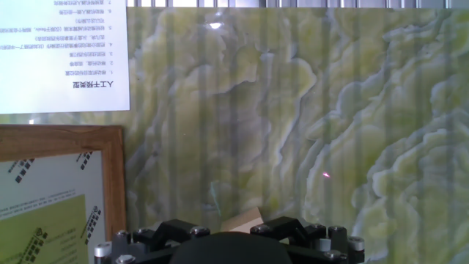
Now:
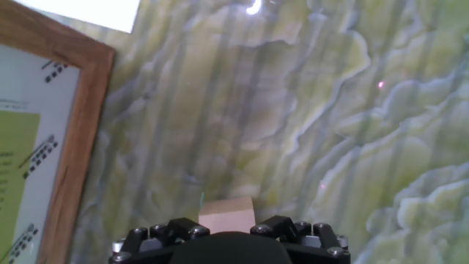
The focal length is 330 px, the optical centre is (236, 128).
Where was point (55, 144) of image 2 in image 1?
[99, 212]
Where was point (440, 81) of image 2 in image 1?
[374, 76]
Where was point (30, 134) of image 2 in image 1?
[81, 211]
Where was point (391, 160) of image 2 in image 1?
[355, 147]
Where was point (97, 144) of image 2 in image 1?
[128, 201]
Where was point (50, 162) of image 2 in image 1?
[99, 226]
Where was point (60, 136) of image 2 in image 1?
[101, 204]
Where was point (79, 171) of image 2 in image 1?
[121, 227]
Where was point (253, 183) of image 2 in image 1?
[256, 196]
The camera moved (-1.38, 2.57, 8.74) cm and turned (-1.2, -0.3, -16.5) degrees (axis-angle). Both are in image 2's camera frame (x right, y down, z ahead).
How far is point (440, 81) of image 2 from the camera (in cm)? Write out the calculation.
Match in image 1: (374, 76)
Lens distortion: small
Without the rotation = (374, 76) rotated by (1.2, 0.3, 16.5) degrees = (386, 111)
Shift in x = 386 - 440 = -54 px
Pixels from centre = 386 - 236 = 150 px
Depth = (focal length · move right - pixels from centre · move ahead) / shift = (330 · (-1.38) - 150 · 8.74) / (-54) = (-455.4 - 1311) / (-54) = -1766.4 / (-54) = 32.7 cm
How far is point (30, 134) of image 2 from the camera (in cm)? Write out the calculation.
Match in image 1: (81, 211)
Lens distortion: small
Without the rotation = (81, 211) rotated by (1.2, 0.3, 16.5) degrees = (68, 157)
Shift in x = 68 - 30 = 38 px
Pixels from centre = 68 - 236 = -168 px
Depth = (focal length · move right - pixels from centre · move ahead) / shift = (330 · (-1.38) - (-168) · 8.74) / 38 = (-455.4 - (-1468.32)) / 38 = 1012.92 / 38 = 26.7 cm
